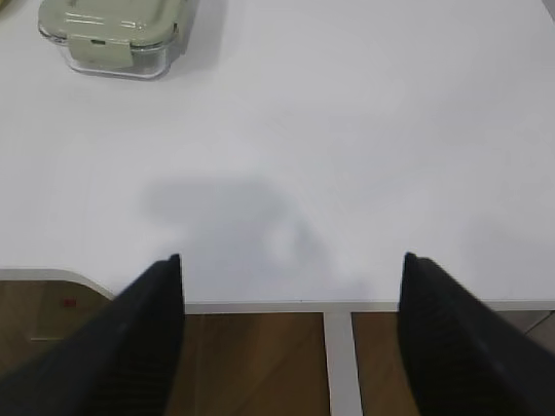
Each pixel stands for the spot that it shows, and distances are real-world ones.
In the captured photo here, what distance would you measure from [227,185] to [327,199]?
2.94 inches

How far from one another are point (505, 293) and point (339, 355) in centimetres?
88.7

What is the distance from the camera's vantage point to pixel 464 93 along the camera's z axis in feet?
1.463

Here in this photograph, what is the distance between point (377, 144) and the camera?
40.6cm

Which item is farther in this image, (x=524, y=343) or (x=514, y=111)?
(x=514, y=111)

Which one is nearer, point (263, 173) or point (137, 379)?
point (137, 379)

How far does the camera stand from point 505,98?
1.464 ft

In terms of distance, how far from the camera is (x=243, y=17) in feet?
1.586

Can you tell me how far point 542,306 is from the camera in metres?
0.347

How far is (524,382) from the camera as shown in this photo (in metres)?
0.070

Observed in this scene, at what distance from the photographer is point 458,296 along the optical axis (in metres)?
0.097

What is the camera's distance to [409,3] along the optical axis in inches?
20.32

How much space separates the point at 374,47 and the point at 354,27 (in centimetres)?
3.4

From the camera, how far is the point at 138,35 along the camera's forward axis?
0.373 m

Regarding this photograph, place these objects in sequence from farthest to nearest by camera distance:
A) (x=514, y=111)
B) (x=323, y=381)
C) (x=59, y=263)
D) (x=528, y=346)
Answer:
(x=323, y=381) → (x=514, y=111) → (x=59, y=263) → (x=528, y=346)

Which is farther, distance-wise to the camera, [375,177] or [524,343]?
[375,177]

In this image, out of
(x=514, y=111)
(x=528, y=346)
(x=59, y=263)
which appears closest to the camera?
(x=528, y=346)

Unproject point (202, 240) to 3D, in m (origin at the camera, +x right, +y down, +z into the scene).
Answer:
(-0.051, 0.022, 0.347)

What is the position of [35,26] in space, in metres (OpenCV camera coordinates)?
(-0.215, -0.162, 0.453)

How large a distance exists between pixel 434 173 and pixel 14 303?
1.098 m

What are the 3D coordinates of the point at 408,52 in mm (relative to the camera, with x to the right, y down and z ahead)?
(125, -148, 472)

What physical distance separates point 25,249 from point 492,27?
46.8cm

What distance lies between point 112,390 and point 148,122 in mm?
344
